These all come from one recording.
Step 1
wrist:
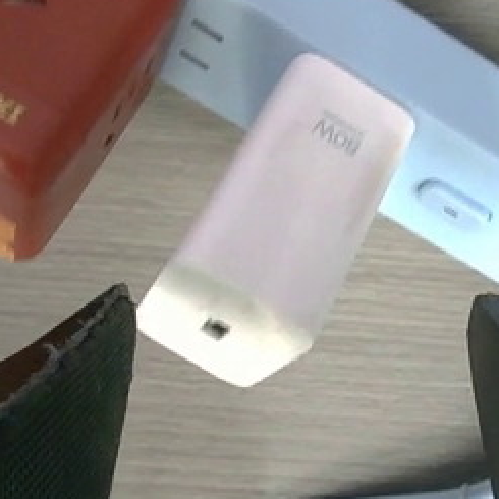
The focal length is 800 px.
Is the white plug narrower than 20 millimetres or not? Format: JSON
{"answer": false}
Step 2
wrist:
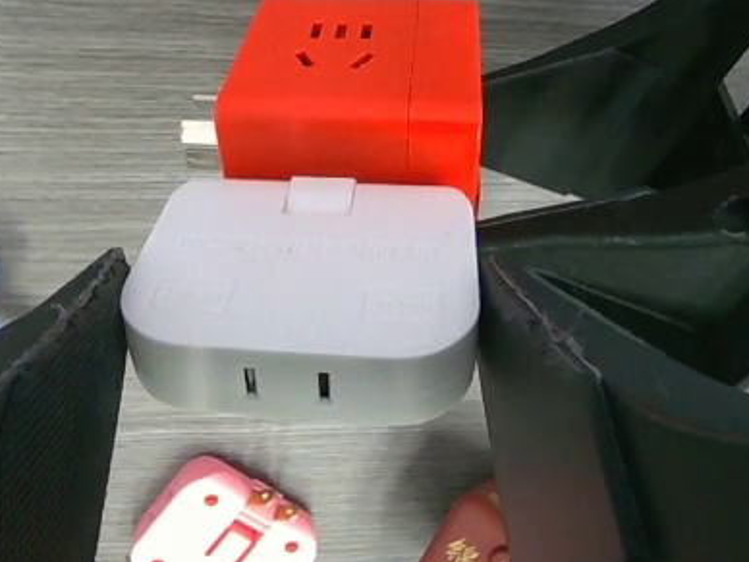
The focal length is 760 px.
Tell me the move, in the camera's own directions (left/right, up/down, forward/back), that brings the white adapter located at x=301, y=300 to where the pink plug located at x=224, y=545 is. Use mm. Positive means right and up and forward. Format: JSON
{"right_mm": -37, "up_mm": -127, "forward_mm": 172}
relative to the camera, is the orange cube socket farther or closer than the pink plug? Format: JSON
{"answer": "closer"}
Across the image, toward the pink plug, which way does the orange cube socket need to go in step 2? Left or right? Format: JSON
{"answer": "left"}
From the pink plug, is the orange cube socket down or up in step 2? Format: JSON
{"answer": "up"}
